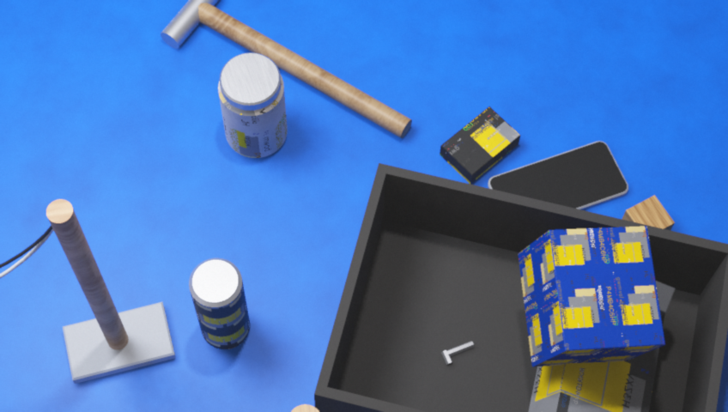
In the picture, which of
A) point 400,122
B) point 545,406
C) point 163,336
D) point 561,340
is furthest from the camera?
point 400,122

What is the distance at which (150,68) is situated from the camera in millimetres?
1566

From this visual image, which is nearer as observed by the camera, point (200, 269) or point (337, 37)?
point (200, 269)

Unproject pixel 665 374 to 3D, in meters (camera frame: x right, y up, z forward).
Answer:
(0.323, -0.180, 1.409)

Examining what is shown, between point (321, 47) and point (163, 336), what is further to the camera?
point (321, 47)

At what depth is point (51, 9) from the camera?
160.0cm

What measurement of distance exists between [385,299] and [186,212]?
9.75 inches

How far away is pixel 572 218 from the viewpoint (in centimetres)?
136.2

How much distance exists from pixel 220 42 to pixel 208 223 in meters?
0.24

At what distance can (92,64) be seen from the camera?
1.57 metres

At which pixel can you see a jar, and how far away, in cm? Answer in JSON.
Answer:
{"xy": [252, 105], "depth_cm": 140.7}

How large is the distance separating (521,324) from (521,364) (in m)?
0.04

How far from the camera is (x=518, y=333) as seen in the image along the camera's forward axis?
142.7 cm

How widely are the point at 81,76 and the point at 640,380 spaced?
0.73 metres

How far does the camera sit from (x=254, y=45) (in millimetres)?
1557

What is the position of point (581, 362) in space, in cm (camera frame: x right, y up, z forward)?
(21.8, -15.7, 131.9)

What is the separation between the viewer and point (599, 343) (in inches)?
48.62

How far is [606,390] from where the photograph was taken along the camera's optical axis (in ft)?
4.33

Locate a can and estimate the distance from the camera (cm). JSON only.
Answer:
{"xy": [220, 303], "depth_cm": 129.8}
